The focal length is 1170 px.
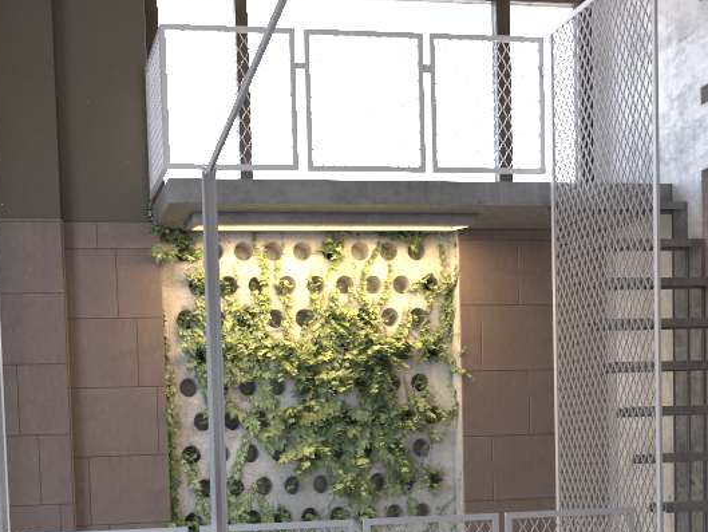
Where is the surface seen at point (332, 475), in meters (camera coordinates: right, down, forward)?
(-0.15, 1.58, 9.01)

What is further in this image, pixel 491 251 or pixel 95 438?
pixel 491 251

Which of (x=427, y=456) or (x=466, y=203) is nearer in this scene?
(x=466, y=203)

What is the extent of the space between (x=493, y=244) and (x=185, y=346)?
252 cm

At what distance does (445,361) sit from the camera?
371 inches

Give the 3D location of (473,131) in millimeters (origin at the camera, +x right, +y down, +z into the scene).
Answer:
(913, -1004, 9813)

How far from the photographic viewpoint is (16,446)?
320 inches

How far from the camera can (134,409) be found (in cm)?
853

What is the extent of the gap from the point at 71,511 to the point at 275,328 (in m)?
2.09

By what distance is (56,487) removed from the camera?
26.8 feet

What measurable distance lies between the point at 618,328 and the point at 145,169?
358cm

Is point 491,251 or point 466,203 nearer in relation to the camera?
point 466,203

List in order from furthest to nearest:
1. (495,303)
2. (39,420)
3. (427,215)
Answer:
(495,303)
(427,215)
(39,420)

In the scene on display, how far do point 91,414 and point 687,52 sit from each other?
489 cm

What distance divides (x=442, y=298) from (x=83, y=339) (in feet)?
9.29

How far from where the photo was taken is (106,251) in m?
8.67

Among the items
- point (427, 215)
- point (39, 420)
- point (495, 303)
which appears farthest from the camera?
point (495, 303)

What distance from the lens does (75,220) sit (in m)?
8.66

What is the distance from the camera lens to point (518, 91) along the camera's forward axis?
997 centimetres

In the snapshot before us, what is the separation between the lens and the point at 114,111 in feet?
29.1

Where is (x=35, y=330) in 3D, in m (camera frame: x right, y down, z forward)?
(-2.26, 0.43, 8.31)

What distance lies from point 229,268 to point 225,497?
3.79 meters

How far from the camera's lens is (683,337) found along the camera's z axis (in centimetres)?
877
